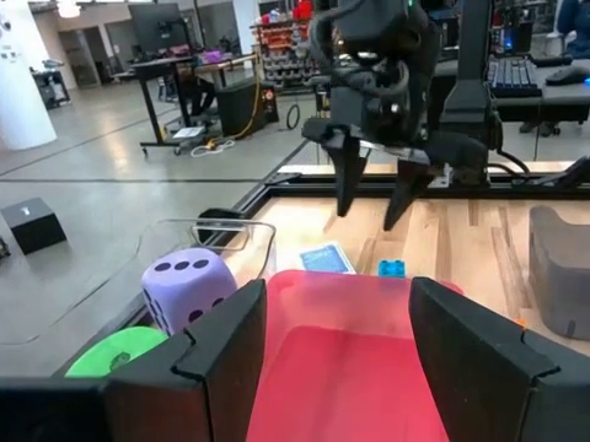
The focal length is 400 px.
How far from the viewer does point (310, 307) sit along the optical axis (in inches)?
16.63

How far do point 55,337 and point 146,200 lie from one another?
1.553m

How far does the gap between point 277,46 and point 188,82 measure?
4.205 feet

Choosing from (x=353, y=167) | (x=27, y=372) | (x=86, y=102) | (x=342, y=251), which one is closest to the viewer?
(x=353, y=167)

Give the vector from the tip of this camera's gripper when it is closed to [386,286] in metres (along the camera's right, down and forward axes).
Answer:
(0.076, 0.043, 0.272)

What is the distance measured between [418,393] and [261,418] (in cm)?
13.7

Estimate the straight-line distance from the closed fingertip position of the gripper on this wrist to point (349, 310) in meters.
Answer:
0.310

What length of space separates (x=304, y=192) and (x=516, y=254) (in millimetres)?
386

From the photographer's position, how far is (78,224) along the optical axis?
10.173 ft

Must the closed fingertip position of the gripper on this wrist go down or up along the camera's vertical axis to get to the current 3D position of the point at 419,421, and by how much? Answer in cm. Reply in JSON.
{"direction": "down", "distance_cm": 14.1}

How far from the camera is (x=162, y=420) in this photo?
0.046 m

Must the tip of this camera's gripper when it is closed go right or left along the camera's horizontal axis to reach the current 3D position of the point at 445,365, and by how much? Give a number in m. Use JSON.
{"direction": "right", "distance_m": 0.019}

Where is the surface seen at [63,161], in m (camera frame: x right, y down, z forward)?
(-2.761, -0.711, 4.783)

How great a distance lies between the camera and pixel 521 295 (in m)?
0.428

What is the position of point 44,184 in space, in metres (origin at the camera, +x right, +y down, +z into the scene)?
(-2.551, -0.370, 4.093)

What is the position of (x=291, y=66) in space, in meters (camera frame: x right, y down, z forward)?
(-0.039, -2.055, 5.312)

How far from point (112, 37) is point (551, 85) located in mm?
6369

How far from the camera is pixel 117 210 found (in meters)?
3.238

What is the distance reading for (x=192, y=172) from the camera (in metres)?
3.778

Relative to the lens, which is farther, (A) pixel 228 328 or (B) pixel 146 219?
(B) pixel 146 219

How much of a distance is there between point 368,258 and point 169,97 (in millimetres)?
5372

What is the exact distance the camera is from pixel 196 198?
320.3 centimetres

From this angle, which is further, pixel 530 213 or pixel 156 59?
pixel 156 59

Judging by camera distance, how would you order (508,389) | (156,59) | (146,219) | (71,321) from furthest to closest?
(156,59)
(146,219)
(71,321)
(508,389)

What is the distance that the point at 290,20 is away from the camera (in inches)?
206.25

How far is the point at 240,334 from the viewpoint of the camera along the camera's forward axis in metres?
0.076

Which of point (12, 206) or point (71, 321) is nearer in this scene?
point (71, 321)
